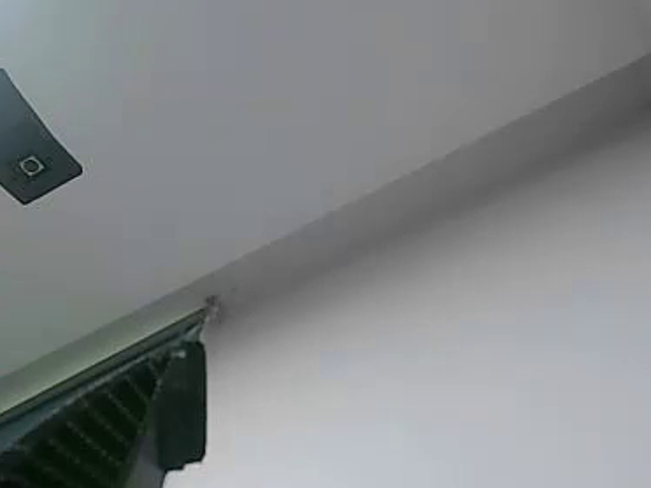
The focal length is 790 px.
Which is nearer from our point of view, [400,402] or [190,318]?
[400,402]

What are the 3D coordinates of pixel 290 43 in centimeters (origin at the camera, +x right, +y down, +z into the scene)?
(-5.0, -29.1, 113.3)

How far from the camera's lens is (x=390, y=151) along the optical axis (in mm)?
1231

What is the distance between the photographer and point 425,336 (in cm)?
98.0

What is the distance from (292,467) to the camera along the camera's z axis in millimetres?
894

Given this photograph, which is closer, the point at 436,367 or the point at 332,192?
the point at 436,367

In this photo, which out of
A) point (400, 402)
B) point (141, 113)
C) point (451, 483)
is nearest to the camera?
point (451, 483)

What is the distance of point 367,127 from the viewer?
120.7 centimetres

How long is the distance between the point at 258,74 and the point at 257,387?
45.0cm

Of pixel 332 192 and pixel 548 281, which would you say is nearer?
pixel 548 281

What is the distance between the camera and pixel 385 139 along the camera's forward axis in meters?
1.22

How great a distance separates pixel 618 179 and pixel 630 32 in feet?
0.81

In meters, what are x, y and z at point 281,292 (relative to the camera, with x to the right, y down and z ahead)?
(-0.072, 0.079, 1.294)

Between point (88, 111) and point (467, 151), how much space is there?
584 mm

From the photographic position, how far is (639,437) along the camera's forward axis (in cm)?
68.6

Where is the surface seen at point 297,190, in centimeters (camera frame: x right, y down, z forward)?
(-4.4, -8.5, 124.9)

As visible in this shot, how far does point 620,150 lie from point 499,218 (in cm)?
18.9

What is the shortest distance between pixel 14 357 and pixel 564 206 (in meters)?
0.93

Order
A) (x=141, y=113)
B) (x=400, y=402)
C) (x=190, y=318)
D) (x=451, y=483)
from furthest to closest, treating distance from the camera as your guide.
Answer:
(x=190, y=318)
(x=141, y=113)
(x=400, y=402)
(x=451, y=483)

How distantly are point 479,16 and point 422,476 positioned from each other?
0.66m

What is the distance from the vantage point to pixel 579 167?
45.52 inches

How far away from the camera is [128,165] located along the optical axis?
47.44 inches

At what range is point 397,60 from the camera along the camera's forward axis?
3.798 feet
